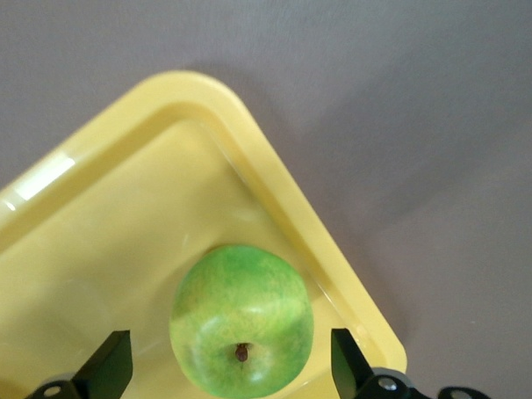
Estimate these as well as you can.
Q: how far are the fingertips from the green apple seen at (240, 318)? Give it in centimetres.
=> about 1.1 centimetres
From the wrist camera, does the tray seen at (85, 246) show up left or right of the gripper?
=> left
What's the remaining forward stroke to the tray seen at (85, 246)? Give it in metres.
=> about 0.050 metres
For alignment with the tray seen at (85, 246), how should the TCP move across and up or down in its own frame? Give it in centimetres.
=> 9.3 centimetres left; 3.3 centimetres up
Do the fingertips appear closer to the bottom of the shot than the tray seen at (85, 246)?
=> yes
